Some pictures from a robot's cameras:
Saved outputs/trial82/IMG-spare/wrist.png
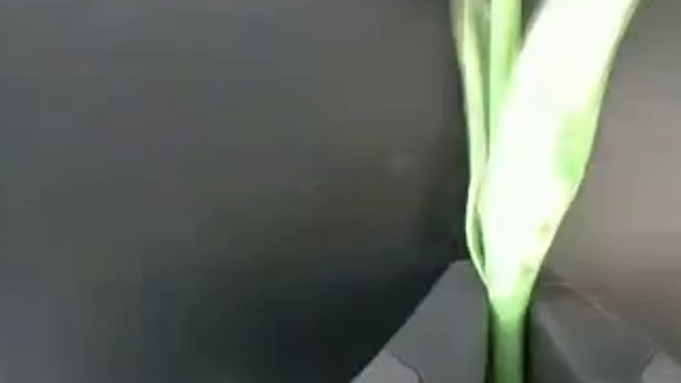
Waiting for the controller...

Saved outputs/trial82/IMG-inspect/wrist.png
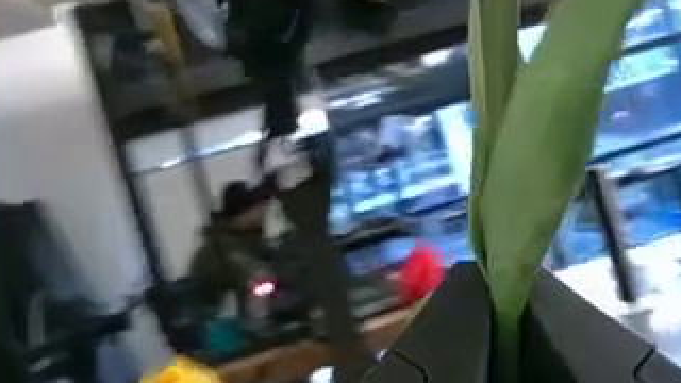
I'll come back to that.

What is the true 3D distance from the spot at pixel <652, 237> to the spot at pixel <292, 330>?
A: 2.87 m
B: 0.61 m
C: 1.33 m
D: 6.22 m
A: 2.87 m
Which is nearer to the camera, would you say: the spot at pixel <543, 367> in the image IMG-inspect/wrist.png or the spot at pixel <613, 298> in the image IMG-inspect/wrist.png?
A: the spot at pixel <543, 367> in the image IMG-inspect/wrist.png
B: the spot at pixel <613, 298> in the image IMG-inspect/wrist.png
A: the spot at pixel <543, 367> in the image IMG-inspect/wrist.png
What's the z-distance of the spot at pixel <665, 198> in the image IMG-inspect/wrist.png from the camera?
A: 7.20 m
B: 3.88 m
B: 3.88 m
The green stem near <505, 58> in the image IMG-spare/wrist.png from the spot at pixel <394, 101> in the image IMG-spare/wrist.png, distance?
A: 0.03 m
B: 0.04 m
A: 0.03 m
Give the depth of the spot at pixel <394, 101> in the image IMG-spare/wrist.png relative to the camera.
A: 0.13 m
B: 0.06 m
A: 0.13 m
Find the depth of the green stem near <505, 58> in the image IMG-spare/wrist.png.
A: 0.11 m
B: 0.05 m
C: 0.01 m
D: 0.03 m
A: 0.11 m
